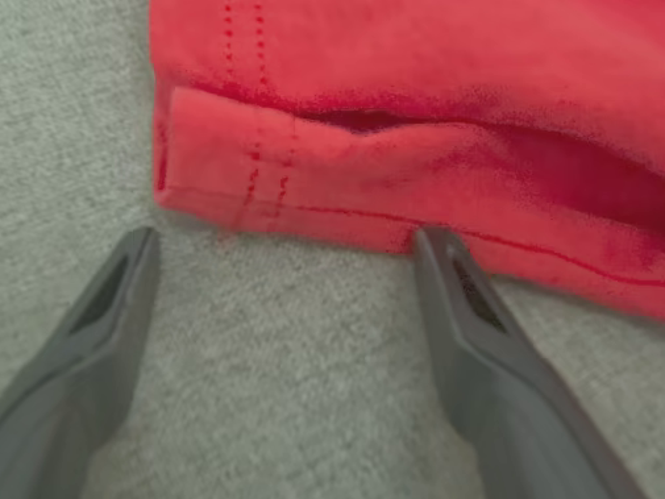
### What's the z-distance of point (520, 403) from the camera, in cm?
7.4 centimeters

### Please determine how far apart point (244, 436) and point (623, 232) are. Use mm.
62 millimeters

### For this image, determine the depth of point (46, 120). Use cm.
10.3 centimeters

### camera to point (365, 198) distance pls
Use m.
0.095 meters

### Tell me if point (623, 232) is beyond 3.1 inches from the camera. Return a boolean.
true

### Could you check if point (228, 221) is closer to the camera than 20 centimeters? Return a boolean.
true

